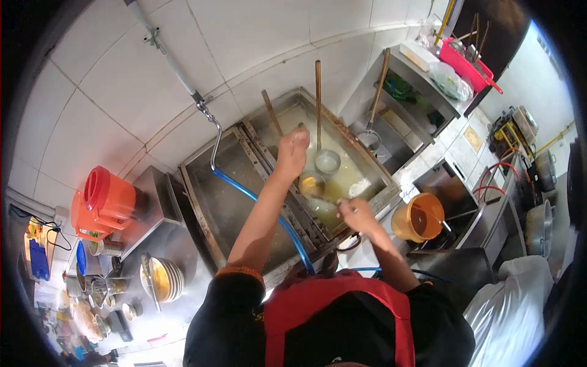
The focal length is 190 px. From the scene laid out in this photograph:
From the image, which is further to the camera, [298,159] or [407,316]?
[298,159]

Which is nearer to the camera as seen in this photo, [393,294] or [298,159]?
[393,294]

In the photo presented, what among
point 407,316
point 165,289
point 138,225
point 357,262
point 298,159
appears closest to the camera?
point 407,316

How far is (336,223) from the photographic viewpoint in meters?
0.56

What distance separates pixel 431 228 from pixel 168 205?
152.0 centimetres

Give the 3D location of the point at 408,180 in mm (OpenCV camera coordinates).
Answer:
(954, -41, 1389)

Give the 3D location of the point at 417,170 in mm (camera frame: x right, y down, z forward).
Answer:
(1077, -128, 1419)

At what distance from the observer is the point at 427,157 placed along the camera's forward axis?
4.869 feet

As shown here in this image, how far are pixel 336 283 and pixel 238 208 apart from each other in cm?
52.6

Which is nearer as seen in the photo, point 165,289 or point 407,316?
point 407,316

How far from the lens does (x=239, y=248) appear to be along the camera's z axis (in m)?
0.34

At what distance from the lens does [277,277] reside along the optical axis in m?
0.54

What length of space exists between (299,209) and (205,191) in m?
0.40

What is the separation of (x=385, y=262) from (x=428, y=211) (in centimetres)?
109.5

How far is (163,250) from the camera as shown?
0.56 meters

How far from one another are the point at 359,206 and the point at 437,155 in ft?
5.66

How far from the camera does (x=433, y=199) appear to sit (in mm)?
1143

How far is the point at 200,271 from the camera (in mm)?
544

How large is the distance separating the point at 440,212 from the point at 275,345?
4.405 feet

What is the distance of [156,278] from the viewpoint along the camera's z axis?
0.47 meters

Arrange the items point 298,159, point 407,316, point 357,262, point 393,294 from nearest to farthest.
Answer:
point 407,316, point 393,294, point 298,159, point 357,262

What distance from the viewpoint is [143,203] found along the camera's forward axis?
0.54 metres

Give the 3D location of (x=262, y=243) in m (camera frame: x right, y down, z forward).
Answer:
(-0.062, 0.110, 0.343)
